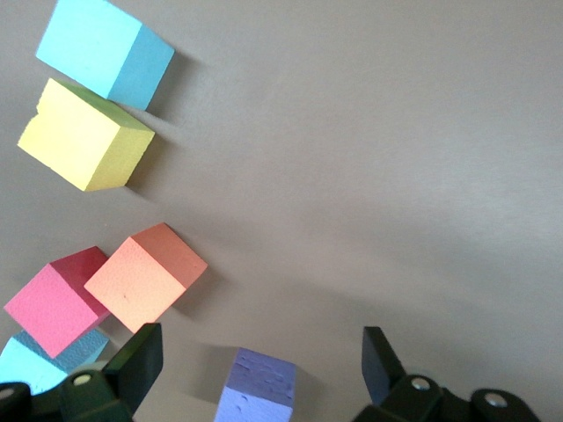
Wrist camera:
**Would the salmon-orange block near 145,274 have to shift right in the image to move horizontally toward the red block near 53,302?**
no

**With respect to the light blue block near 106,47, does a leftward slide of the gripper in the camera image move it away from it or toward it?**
toward it

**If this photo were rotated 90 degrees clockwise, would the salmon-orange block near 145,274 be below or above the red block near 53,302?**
below

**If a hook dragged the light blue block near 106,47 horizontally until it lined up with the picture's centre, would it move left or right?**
right

